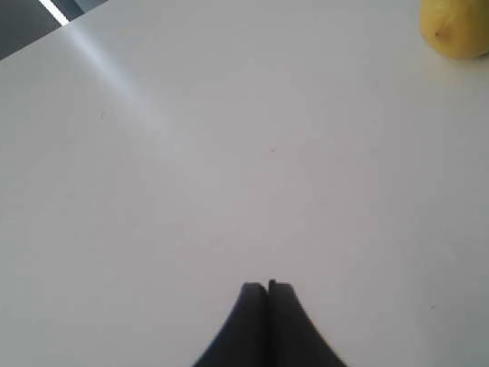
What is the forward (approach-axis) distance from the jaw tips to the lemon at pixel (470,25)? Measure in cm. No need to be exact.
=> 18 cm.
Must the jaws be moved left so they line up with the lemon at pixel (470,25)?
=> No.
